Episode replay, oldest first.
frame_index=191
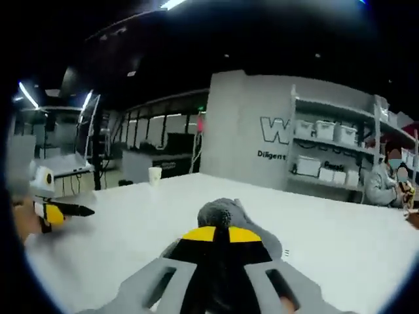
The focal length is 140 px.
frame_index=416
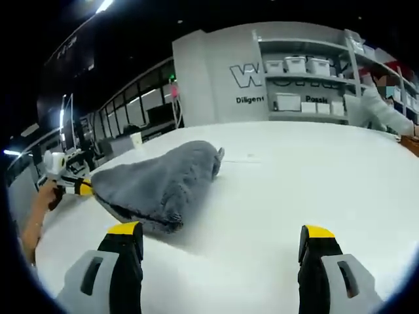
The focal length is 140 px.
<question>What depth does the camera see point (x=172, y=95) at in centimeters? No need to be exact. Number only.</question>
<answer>240</answer>
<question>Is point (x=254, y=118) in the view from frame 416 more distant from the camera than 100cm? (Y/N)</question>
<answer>Y.</answer>
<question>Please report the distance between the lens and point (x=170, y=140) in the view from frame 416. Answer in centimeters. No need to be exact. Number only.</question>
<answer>72</answer>
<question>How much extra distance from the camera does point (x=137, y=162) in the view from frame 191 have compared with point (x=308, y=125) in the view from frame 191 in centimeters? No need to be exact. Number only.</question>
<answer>43</answer>
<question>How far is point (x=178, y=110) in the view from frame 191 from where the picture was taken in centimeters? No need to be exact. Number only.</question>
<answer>381</answer>
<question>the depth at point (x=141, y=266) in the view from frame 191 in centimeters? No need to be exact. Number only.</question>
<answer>18</answer>
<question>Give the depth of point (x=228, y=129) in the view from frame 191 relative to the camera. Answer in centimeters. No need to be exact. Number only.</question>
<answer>258</answer>
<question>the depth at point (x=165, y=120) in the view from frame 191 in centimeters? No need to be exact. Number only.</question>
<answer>406</answer>
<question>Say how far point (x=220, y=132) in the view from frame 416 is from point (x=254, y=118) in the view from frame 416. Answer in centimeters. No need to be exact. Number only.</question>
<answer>196</answer>
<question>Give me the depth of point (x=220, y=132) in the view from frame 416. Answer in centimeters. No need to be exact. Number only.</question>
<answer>70</answer>
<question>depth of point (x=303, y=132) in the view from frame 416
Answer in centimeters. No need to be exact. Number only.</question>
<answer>51</answer>
